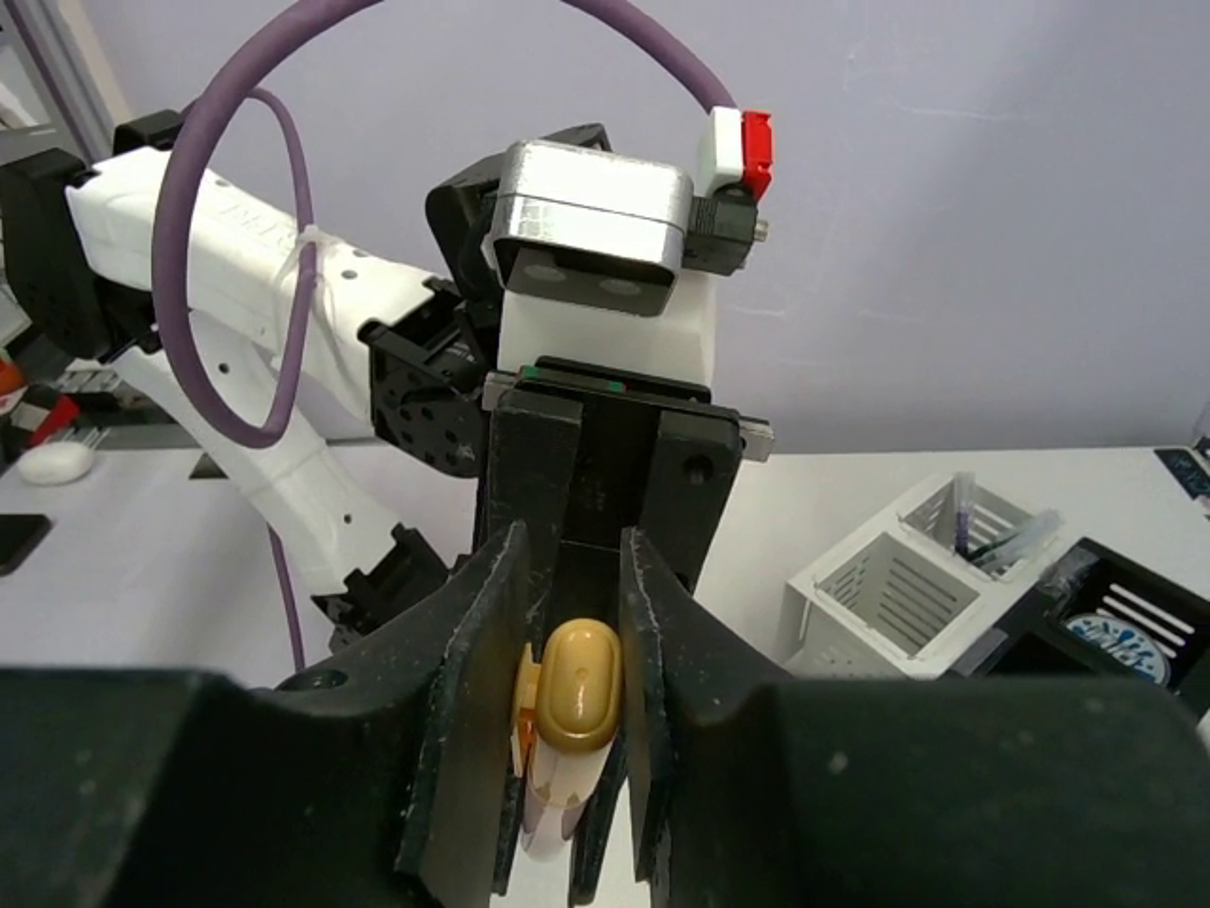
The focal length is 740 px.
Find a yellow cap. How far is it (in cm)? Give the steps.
Position in the image: (577, 704)
Opposite edges: (578, 619), (578, 751)
Span in pixels = 751 − 619 = 132 px
Physical span ≈ 2.1 cm
Depth = focal length × physical span ÷ span in pixels = 740 × 2.1 ÷ 132 = 11.8 cm
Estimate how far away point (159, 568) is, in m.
0.719
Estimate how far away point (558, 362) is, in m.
0.199
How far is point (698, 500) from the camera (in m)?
0.188
